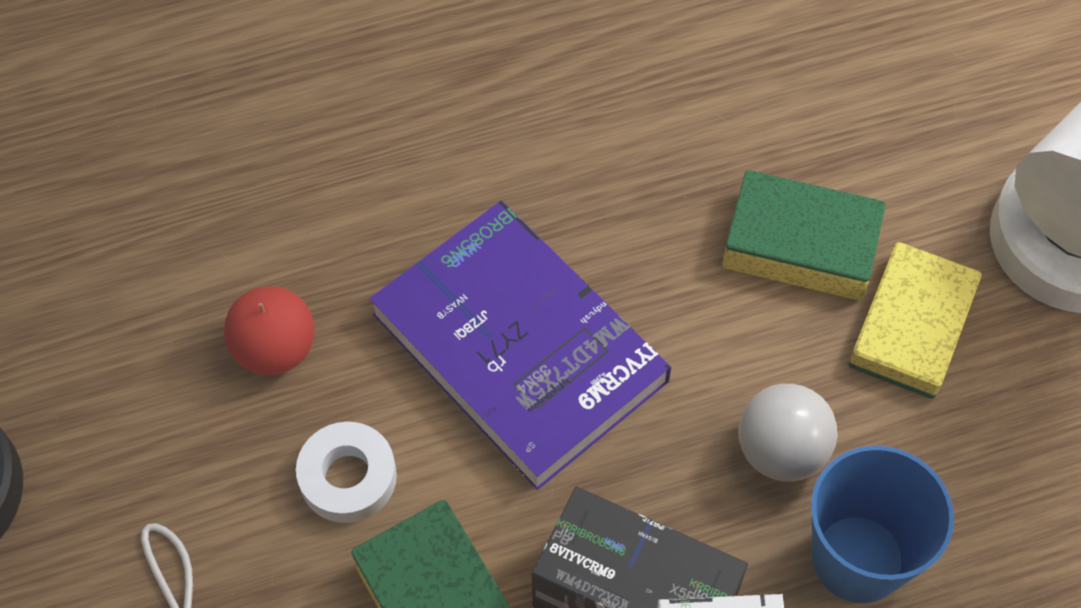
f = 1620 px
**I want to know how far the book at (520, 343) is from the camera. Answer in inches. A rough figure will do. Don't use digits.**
forty-five inches

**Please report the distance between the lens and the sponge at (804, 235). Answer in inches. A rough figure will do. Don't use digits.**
forty-six inches

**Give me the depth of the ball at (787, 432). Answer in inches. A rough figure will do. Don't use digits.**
forty-two inches

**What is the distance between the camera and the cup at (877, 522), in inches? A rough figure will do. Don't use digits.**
forty-four inches

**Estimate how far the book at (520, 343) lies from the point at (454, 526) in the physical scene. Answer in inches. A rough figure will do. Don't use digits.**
six inches

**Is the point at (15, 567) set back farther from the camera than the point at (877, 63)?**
nope

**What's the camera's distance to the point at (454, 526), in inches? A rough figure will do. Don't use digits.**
forty-two inches

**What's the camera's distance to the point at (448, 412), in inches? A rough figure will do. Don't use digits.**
forty-five inches

